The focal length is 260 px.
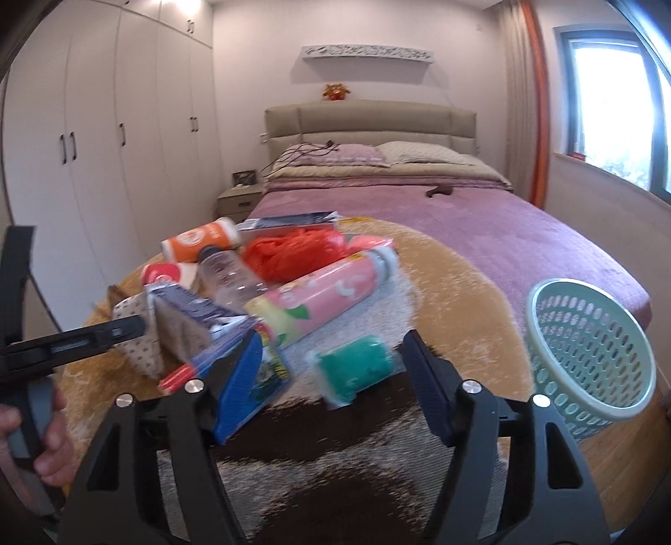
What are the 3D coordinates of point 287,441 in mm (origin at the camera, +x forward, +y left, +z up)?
(156, 35, -121)

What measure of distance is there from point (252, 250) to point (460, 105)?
8.609ft

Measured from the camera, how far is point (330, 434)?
16.0 cm

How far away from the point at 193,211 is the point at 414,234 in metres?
1.825

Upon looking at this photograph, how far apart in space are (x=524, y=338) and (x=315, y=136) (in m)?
2.109

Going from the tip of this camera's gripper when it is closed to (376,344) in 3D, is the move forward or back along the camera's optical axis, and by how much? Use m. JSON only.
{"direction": "forward", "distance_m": 0.065}

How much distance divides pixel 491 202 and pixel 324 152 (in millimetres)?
1111

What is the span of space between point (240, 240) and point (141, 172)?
4.300ft

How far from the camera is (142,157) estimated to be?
1050 millimetres

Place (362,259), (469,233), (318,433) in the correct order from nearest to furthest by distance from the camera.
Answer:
(318,433) → (362,259) → (469,233)

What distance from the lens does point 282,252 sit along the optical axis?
28.8 cm

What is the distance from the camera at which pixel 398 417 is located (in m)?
0.166

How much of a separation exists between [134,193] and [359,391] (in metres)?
1.476

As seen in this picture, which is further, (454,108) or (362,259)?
(454,108)

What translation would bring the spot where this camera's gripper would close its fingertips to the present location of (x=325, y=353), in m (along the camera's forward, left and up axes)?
(0.098, 0.010, -0.036)

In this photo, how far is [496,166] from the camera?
218.3cm

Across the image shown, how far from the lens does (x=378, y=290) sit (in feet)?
0.965

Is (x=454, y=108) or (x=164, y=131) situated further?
(x=454, y=108)

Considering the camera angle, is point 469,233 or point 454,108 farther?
point 454,108

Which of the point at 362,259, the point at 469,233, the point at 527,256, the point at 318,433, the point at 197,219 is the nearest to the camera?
the point at 318,433

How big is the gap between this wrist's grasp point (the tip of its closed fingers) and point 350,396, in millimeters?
69

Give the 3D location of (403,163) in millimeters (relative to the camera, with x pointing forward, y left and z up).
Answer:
(1595, -461, 737)

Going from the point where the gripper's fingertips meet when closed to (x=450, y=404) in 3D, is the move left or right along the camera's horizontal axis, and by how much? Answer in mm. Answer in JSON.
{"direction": "right", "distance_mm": 35}

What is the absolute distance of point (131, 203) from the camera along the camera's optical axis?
101.9cm

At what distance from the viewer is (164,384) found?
5.05 inches

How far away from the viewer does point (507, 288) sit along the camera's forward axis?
579 millimetres

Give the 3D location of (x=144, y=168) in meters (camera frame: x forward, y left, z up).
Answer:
(1.092, 1.084, 0.593)
